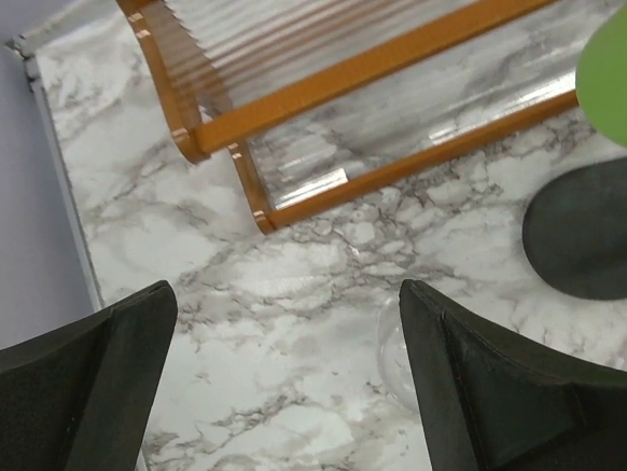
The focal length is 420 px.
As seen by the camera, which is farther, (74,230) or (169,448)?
(74,230)

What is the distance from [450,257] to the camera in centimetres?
40.2

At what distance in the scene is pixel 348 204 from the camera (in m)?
0.423

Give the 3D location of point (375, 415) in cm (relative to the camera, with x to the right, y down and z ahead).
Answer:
(5.9, 17.2, 40.1)

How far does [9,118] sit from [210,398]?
1.304 feet

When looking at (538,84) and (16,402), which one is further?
(538,84)

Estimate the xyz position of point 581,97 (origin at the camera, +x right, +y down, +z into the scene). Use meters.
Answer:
(0.146, -0.075, 0.230)

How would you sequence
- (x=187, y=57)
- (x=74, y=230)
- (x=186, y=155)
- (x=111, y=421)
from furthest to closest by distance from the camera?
(x=74, y=230)
(x=187, y=57)
(x=186, y=155)
(x=111, y=421)

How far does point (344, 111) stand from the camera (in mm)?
431

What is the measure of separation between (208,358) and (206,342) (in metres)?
0.017

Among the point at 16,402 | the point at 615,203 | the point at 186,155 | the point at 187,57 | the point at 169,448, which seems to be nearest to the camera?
the point at 16,402

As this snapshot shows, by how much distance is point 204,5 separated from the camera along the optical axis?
466 mm

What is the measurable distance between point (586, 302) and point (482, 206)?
12.5 cm

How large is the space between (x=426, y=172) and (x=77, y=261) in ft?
1.347

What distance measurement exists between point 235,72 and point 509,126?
0.919 feet

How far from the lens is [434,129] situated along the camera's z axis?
0.414m

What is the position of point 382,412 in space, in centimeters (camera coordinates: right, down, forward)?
(6.6, 16.8, 40.0)

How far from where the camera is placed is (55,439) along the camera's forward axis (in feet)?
0.250

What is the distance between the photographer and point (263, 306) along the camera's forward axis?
16.85 inches

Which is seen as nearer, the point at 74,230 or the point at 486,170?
the point at 486,170

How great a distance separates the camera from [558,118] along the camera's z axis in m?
0.397

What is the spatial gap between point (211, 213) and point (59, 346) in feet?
1.205

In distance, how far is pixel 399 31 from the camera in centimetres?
42.8
